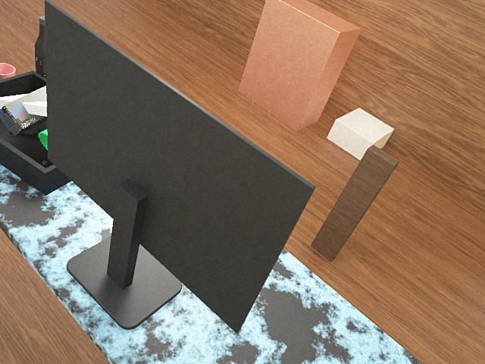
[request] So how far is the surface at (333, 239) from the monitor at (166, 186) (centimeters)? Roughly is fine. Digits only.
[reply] 181
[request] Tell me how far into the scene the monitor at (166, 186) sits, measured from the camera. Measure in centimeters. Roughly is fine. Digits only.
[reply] 69
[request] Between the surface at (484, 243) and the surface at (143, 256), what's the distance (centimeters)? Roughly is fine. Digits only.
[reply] 292
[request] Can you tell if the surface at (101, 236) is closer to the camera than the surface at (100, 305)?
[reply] No.
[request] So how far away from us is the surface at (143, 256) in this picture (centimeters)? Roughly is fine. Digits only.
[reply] 96
